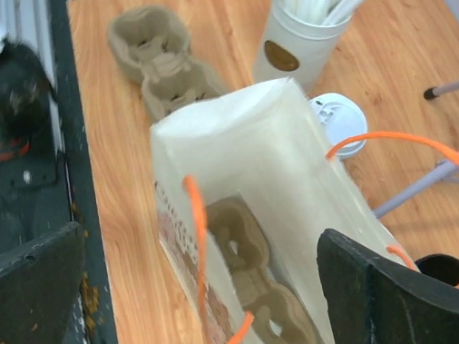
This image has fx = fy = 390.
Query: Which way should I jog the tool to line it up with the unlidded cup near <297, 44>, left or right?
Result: Right.
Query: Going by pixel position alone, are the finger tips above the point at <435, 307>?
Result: Yes.
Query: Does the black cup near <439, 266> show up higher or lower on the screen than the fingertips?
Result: Lower.
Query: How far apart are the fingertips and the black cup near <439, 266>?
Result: Approx. 0.391 meters.
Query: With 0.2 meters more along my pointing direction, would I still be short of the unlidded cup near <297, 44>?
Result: Yes.
